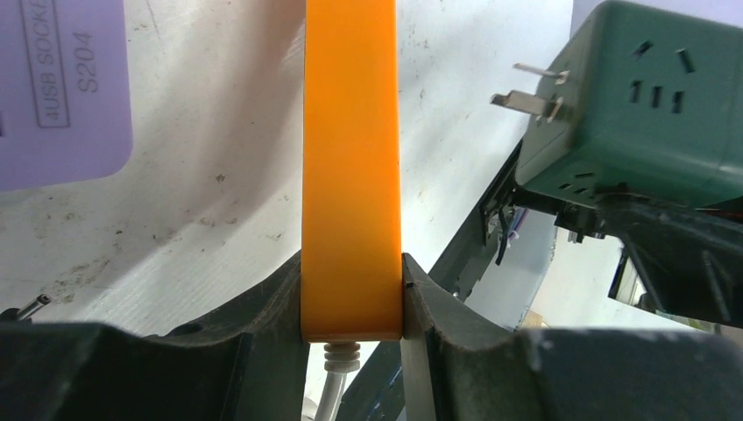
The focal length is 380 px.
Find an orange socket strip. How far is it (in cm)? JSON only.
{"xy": [351, 250], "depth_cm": 11.5}
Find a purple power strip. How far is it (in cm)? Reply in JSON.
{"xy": [66, 111], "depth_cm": 9.3}
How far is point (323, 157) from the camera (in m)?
0.119
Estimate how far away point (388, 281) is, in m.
0.115
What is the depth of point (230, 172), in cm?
17.4
